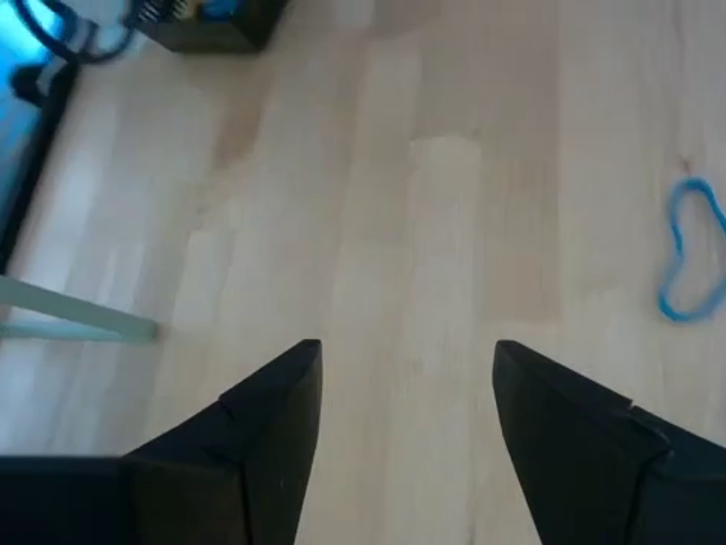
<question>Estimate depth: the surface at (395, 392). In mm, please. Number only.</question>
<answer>285</answer>
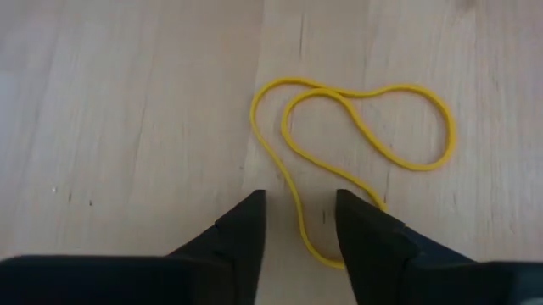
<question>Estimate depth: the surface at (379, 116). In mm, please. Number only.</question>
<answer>104</answer>
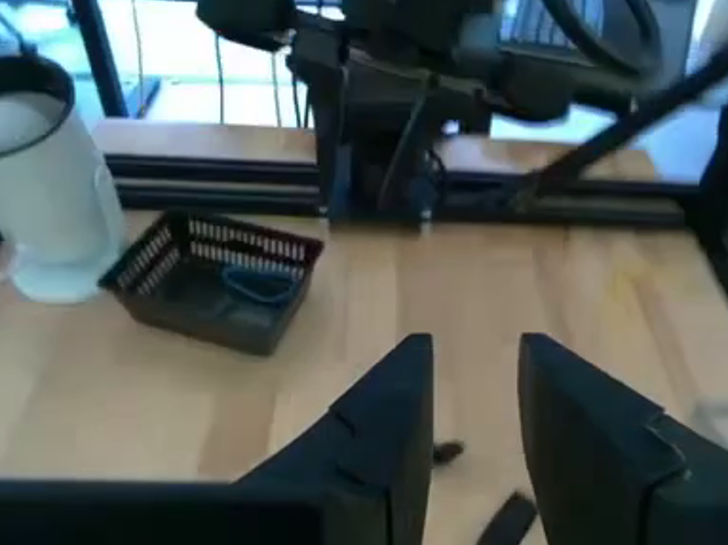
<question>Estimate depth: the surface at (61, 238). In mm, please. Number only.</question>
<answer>530</answer>
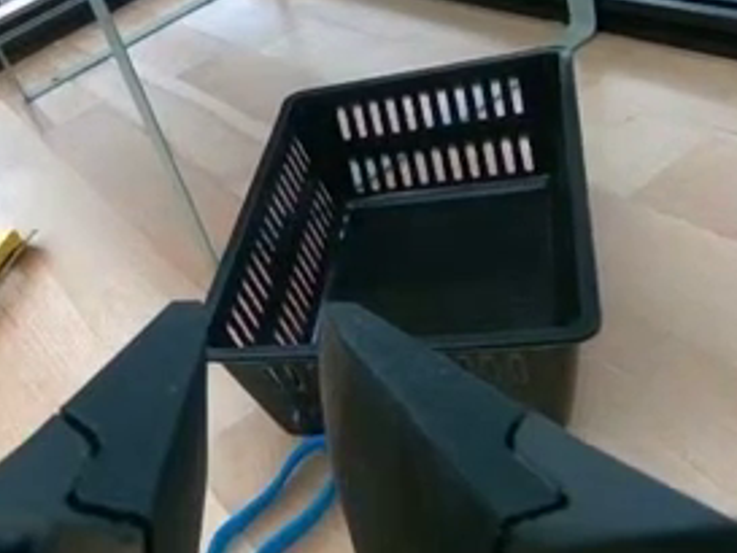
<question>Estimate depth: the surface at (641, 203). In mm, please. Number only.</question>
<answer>347</answer>
